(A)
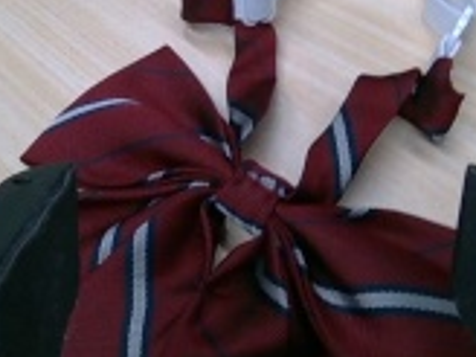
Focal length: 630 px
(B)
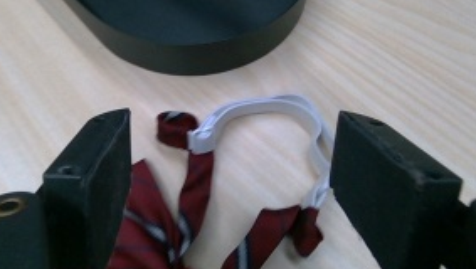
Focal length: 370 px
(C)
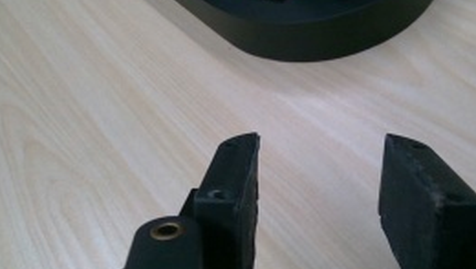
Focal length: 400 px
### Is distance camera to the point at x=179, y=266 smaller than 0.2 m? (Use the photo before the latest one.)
yes

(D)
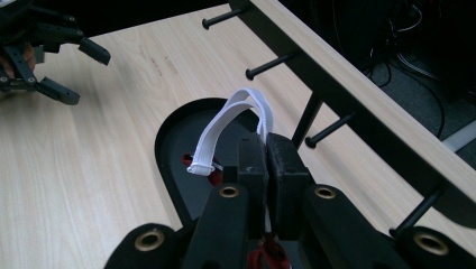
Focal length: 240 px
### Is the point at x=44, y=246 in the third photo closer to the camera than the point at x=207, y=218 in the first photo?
no

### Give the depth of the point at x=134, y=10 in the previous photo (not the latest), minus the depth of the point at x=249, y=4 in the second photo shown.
0.053 m

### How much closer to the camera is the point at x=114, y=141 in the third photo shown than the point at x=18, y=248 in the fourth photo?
0.044 m

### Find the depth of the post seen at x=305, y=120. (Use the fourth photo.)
0.224 m

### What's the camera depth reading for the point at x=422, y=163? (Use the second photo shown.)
0.077 m

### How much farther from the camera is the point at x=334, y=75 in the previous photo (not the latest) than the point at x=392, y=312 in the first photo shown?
0.064 m

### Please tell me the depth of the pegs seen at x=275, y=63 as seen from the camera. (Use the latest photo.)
0.186 m

